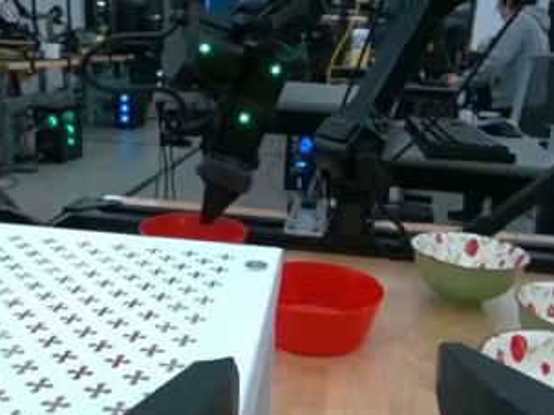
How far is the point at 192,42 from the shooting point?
1.937ft

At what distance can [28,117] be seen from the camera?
15.653ft

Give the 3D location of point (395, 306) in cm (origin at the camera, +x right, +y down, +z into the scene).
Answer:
(12.3, 10.3, 60.5)

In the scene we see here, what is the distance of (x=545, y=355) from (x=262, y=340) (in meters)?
0.32

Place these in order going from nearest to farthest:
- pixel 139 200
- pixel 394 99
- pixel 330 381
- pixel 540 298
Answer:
pixel 330 381, pixel 540 298, pixel 394 99, pixel 139 200

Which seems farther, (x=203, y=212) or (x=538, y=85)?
(x=538, y=85)

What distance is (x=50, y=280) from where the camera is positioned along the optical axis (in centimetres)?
22.6

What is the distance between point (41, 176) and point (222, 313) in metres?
4.38

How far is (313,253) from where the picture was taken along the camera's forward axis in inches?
29.74

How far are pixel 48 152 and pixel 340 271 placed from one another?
4.66 meters

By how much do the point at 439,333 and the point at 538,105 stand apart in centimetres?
315.1

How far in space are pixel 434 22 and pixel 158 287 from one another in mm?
607

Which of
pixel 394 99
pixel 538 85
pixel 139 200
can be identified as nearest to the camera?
pixel 394 99

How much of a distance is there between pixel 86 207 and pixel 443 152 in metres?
0.63

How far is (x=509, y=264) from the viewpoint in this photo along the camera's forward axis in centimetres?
62.0

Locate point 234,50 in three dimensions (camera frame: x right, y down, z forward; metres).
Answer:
(-0.042, -0.155, 0.606)

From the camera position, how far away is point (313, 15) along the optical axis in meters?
0.63

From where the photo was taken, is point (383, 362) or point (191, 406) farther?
point (383, 362)

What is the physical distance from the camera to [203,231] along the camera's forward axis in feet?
2.14

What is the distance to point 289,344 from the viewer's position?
49.2cm

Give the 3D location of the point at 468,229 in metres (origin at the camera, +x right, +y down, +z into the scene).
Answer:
(0.235, 0.028, 0.725)

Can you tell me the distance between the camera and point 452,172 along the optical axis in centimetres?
106.9

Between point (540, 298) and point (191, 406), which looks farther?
point (540, 298)
